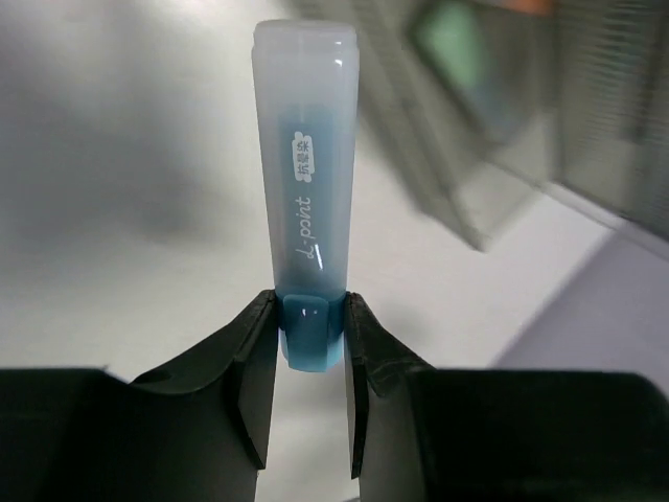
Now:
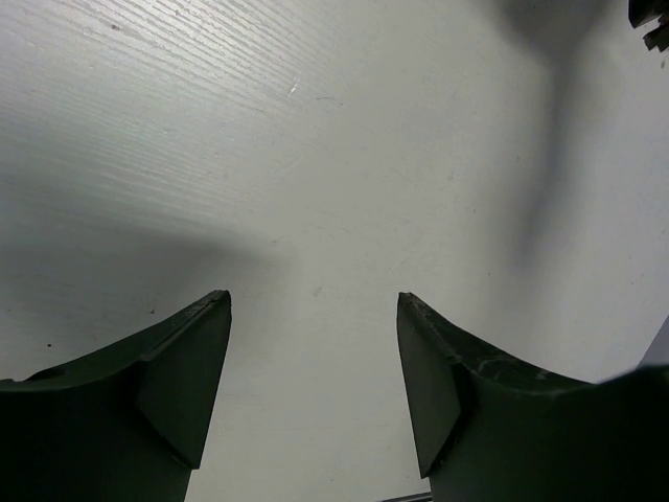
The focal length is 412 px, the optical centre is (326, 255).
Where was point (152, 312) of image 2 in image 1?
out of view
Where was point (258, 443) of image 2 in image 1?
out of view
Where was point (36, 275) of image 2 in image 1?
out of view
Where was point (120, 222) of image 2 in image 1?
out of view
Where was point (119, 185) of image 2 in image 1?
out of view
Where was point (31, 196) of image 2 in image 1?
out of view
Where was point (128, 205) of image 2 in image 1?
out of view
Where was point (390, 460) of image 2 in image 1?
out of view
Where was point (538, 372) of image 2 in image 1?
on the gripper
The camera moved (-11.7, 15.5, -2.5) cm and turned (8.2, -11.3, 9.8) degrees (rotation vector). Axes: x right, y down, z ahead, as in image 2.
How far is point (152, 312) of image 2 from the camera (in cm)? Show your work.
Match in image 1: out of view, so can't triangulate
Depth ≈ 21.5 cm
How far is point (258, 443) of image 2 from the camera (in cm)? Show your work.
Match in image 1: out of view, so can't triangulate
Depth ≈ 29.0 cm
